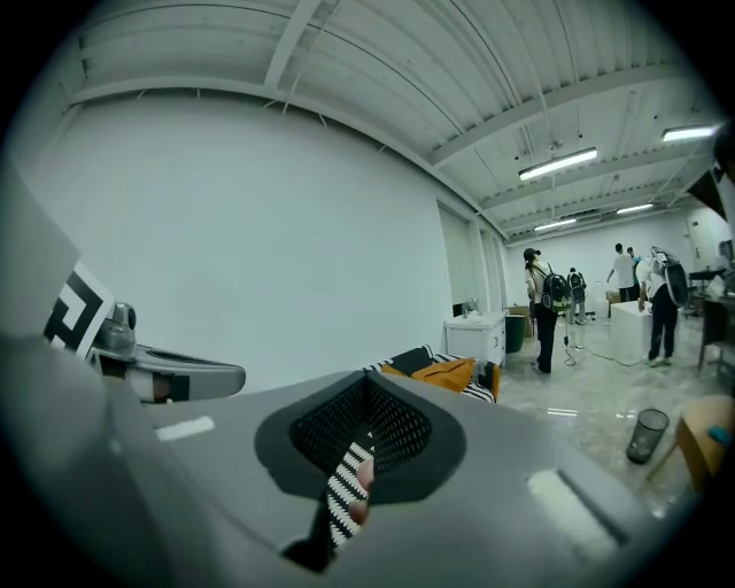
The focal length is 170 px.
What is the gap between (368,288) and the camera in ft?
4.089

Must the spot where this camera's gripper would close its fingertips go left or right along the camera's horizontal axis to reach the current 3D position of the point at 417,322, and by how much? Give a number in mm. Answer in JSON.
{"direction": "right", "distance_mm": 456}

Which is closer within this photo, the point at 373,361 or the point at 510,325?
the point at 373,361

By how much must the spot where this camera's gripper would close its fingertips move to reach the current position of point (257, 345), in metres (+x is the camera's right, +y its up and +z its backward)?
(-0.570, -0.241, -0.688)

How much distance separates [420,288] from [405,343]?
1.765ft

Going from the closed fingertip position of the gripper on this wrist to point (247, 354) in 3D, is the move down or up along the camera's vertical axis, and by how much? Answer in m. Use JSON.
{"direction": "down", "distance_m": 0.284}

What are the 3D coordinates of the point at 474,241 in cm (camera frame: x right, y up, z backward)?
(199.3, 88.2, -288.7)

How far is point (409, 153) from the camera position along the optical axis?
1.516m

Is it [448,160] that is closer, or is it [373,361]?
[373,361]

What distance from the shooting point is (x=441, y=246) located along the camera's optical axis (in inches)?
76.02

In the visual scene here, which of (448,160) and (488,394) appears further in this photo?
(448,160)

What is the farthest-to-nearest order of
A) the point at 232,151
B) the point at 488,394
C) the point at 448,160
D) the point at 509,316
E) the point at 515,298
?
1. the point at 515,298
2. the point at 509,316
3. the point at 448,160
4. the point at 488,394
5. the point at 232,151

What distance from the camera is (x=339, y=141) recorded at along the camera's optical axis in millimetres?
1225

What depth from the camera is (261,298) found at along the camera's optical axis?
0.833 meters

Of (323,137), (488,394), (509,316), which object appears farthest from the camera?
(509,316)

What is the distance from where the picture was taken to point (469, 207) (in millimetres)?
2750

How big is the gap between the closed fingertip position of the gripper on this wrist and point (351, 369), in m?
1.111

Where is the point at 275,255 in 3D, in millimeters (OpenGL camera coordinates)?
(-521, 187, -894)

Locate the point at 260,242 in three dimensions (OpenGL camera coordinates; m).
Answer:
(-0.594, 0.253, -0.848)

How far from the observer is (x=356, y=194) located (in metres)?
1.272

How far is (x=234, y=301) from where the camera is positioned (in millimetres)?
749

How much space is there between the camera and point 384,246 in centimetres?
138.4

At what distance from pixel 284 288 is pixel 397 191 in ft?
4.584

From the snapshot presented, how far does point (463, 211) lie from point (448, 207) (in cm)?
40.7

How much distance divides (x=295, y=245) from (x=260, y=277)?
10.97 inches

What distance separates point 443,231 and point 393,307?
1.592 metres

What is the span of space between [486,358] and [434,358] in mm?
550
